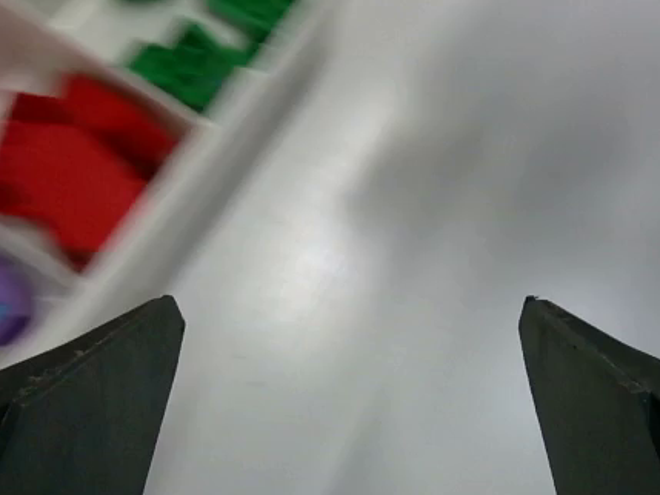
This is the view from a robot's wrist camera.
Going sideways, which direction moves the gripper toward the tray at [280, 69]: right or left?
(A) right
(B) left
(B) left
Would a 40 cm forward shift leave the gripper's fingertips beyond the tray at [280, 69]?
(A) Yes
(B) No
(A) Yes
